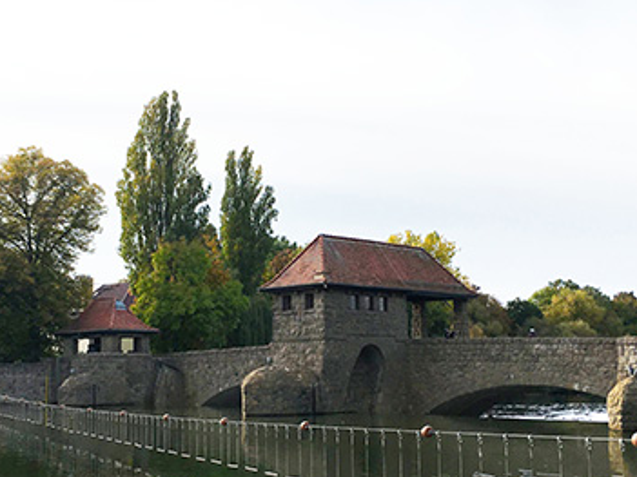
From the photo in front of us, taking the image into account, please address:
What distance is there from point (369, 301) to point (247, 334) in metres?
16.2

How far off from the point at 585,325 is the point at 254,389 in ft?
116

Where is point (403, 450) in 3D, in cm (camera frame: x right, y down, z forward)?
(251, 624, 2935)

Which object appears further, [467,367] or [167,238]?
[167,238]

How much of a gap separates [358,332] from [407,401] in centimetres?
369

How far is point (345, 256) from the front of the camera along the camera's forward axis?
149 ft

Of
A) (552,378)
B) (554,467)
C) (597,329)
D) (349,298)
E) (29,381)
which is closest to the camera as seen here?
(554,467)

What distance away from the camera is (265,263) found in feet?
210

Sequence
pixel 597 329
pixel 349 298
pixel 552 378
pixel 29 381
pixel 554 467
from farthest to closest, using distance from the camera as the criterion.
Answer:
pixel 597 329 → pixel 29 381 → pixel 349 298 → pixel 552 378 → pixel 554 467

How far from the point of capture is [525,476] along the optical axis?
22894 mm

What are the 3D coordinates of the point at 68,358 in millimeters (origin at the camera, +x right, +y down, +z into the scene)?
(-14205, 6787, 56316)

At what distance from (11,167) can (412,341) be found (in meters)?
27.7

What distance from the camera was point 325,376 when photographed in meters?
43.0

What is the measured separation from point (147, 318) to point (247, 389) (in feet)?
54.3

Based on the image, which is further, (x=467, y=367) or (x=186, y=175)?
(x=186, y=175)

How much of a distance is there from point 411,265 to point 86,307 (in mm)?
22604

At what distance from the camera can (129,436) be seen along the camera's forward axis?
36.0 meters

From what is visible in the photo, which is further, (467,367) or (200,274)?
(200,274)

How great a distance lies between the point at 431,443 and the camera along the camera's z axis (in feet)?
102

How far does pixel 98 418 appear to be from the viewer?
144 feet

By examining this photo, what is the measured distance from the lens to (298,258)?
45875mm

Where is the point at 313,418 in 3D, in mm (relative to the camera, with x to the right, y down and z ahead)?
(-229, 7586, 42113)

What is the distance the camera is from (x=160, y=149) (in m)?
58.9
